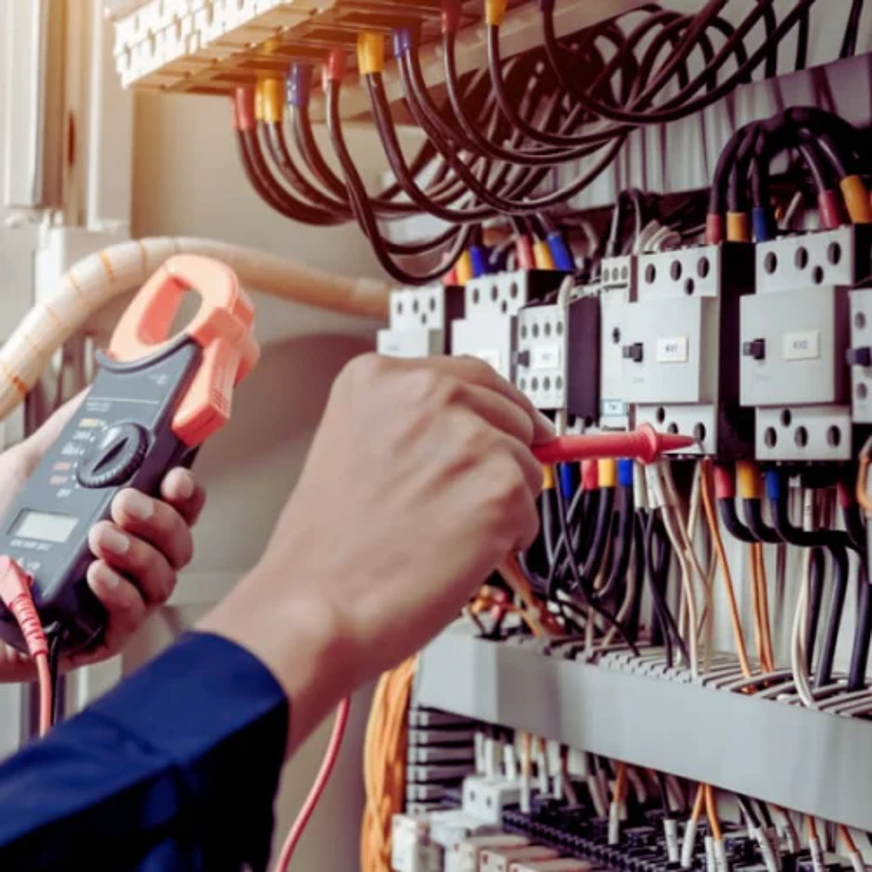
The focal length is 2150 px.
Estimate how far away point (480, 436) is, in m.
0.788
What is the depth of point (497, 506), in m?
0.779
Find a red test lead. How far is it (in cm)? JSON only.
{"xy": [613, 445], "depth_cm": 90.0}
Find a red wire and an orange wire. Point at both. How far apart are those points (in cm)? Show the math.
Red wire: pixel (44, 693), depth ≈ 99.0 cm
Orange wire: pixel (724, 567), depth ≈ 107.5 cm
Gap in the image plane ≈ 32.9 cm
Depth gap = 107.5 - 99.0 = 8.5 cm
Distance = sqrt(gap in the image plane^2 + depth gap^2) = sqrt(32.9^2 + 8.5^2) = 34.0 cm
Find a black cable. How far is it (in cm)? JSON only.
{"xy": [367, 208], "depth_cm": 113.1}
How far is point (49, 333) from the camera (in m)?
1.285
